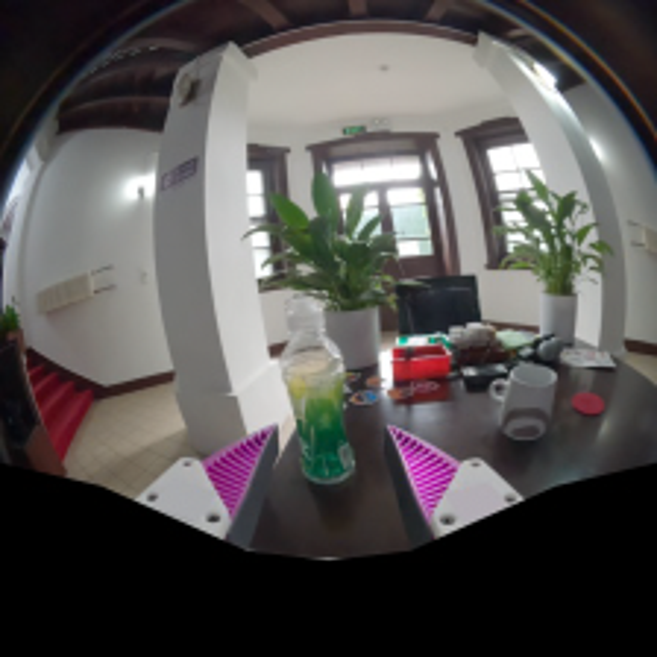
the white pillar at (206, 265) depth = 1.22 m
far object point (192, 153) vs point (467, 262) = point (467, 262)
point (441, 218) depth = 3.67 m
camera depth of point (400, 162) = 3.75 m
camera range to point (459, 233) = 3.56 m
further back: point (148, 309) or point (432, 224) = point (432, 224)
